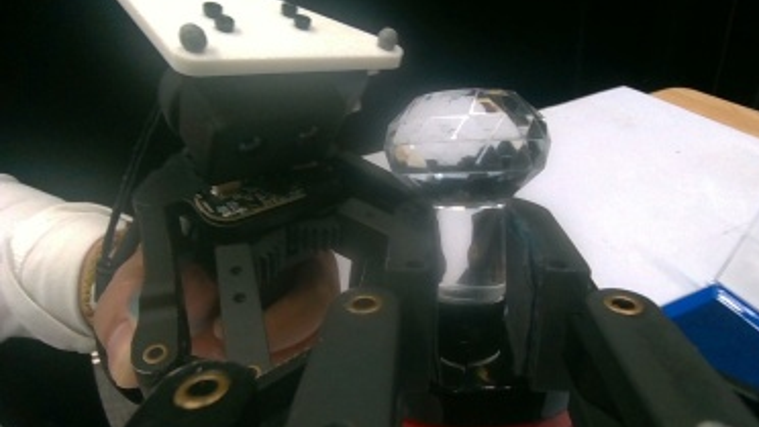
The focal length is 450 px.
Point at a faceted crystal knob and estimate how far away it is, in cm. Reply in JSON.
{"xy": [468, 139], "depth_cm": 8.6}
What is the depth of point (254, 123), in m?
0.12
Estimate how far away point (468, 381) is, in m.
0.08
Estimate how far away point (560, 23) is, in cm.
122.0
